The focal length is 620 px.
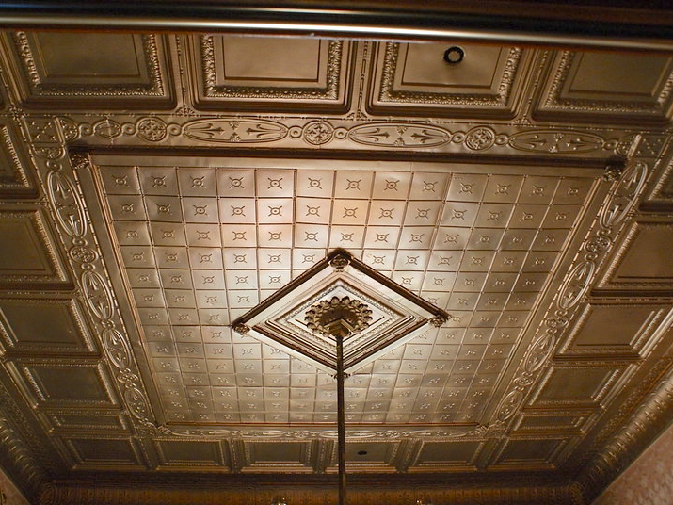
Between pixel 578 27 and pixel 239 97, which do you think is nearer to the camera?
pixel 578 27

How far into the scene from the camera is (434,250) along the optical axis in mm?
3794

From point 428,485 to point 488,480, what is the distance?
24.2 inches

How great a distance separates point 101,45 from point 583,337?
12.2ft

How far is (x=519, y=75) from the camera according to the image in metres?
2.88

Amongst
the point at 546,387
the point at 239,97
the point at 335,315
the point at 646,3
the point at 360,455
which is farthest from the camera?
the point at 360,455

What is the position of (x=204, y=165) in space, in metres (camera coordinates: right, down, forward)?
(-0.68, -0.45, 3.19)

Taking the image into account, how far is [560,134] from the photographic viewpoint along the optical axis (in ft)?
10.4

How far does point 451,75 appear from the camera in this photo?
113 inches

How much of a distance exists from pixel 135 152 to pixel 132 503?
432 centimetres

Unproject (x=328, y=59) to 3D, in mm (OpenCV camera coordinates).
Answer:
(-38, -865, 2801)

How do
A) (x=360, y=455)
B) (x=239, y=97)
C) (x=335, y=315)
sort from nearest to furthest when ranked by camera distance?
(x=239, y=97) < (x=335, y=315) < (x=360, y=455)

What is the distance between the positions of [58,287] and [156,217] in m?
0.96

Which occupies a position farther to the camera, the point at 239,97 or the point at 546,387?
the point at 546,387

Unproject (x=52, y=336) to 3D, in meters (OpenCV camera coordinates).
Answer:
(-1.99, 0.59, 4.31)

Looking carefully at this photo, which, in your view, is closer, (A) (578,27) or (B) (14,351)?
(A) (578,27)

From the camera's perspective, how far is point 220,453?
5890 mm

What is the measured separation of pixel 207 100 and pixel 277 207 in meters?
0.76

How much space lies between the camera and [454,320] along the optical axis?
438 centimetres

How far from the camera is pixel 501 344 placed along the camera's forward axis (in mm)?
4624

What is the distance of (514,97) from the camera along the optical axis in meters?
2.98

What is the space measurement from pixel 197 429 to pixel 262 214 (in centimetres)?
276

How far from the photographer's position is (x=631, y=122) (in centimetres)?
311
